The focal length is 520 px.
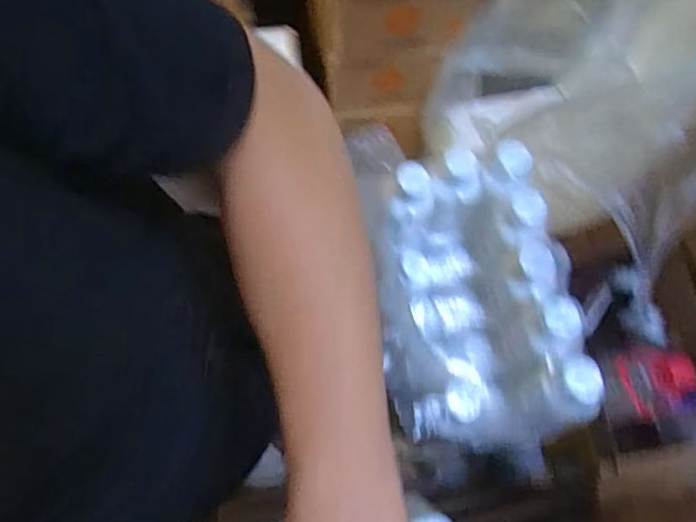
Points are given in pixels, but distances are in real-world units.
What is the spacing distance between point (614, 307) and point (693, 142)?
0.251 metres

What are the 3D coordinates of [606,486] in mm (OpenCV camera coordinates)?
(341, 298, 685)

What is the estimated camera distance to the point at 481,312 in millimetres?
722

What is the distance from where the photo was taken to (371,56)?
42.32 inches

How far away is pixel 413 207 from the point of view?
0.660m

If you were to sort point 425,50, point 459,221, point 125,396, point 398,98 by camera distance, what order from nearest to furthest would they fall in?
point 125,396 < point 459,221 < point 425,50 < point 398,98

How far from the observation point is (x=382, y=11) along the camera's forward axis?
92.6 cm

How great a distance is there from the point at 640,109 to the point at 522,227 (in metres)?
0.201

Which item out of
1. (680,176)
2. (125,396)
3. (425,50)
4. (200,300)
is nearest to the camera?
(125,396)

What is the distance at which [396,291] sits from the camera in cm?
52.9

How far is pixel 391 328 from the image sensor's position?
1.718 ft

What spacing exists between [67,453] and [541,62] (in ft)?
3.333

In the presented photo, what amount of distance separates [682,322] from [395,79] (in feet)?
2.399

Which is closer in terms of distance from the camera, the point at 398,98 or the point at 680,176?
the point at 680,176

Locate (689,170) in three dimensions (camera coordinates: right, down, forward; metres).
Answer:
(0.399, -0.106, 0.606)

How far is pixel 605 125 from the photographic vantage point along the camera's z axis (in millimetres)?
656

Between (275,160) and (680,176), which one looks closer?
(275,160)

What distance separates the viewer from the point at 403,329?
1.720 feet

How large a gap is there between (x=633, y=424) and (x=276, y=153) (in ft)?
2.240

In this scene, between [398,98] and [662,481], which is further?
[398,98]

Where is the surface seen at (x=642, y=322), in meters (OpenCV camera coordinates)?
(0.409, 0.086, 0.722)

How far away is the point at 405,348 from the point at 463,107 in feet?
2.645

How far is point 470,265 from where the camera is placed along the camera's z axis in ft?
2.455
